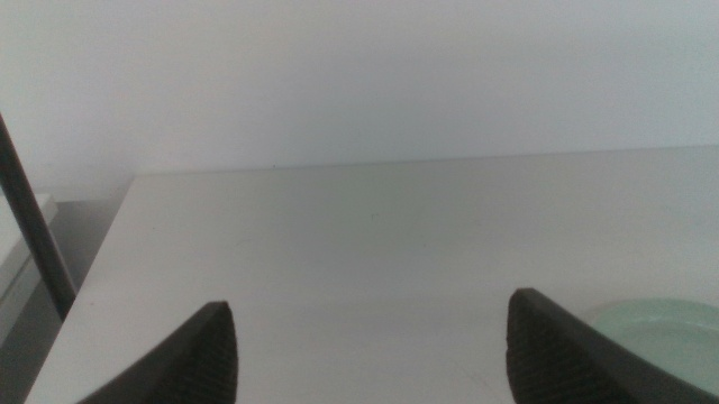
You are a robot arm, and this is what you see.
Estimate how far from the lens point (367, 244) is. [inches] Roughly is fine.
21 inches.

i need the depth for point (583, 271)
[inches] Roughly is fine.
20 inches.

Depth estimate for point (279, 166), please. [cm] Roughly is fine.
67 centimeters.

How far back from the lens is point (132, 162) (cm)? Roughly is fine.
65 centimeters.

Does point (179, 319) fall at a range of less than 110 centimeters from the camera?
Yes.

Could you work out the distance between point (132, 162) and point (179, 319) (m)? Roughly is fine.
0.28 meters.

